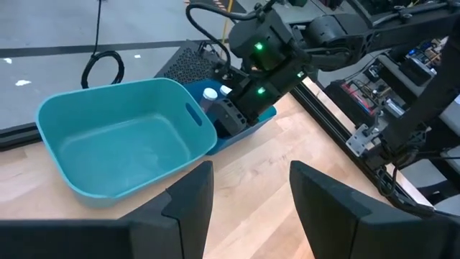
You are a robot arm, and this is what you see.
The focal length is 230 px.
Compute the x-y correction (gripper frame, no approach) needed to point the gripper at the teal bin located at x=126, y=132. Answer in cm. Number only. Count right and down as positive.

(-18.1, 7.3)

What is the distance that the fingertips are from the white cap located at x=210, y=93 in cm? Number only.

34.1

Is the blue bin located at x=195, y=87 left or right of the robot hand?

left

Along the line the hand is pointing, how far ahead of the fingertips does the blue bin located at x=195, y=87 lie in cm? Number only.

34.4

